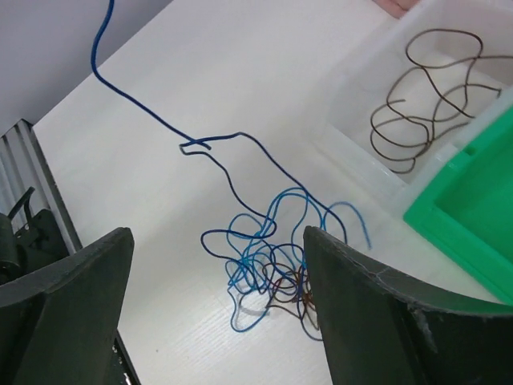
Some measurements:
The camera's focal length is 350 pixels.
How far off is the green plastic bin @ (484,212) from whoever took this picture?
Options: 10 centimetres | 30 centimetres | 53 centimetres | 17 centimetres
30 centimetres
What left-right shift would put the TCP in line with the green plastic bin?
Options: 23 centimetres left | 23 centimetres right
23 centimetres right
